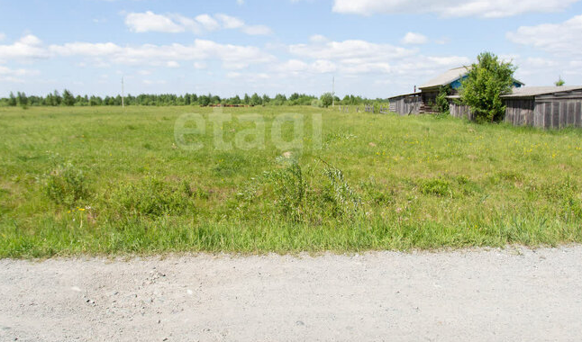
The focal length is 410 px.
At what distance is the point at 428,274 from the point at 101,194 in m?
6.33

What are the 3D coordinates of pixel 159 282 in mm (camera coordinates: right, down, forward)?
(-1281, 1081, 3873)

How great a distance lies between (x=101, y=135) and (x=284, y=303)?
749 inches

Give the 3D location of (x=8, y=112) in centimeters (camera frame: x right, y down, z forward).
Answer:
(-3806, -794, 5144)

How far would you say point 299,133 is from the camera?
71.8 feet

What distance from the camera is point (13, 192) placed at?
8464mm

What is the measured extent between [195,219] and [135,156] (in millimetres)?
7414

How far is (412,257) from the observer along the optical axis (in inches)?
184

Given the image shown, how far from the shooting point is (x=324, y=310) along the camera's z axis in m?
3.44

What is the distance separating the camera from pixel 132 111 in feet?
185

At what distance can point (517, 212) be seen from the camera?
6810 mm

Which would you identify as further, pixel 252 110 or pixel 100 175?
pixel 252 110

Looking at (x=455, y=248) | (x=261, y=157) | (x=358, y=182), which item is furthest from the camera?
(x=261, y=157)

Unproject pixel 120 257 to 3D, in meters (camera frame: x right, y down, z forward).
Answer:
(-1.94, 0.98, 4.46)

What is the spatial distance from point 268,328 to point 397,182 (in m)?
7.66

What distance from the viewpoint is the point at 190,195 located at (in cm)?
858

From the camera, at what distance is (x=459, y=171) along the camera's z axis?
11.6 meters

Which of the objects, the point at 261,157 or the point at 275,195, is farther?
the point at 261,157

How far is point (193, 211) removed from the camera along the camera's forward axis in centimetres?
728

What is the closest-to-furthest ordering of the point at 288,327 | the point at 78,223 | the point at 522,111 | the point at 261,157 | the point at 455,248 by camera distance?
the point at 288,327 < the point at 455,248 < the point at 78,223 < the point at 261,157 < the point at 522,111

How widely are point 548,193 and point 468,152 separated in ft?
19.0

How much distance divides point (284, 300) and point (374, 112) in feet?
182

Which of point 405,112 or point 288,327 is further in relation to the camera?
point 405,112
